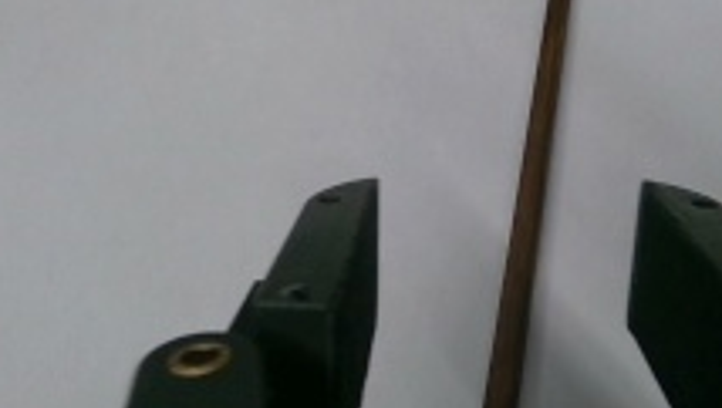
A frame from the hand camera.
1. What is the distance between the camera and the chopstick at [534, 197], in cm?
Its depth is about 14.6 cm.
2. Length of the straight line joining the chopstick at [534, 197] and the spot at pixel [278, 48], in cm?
I get 7.4 cm.
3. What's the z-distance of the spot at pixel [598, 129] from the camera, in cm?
I'd say 14.9 cm.
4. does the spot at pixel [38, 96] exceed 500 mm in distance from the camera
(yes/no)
no
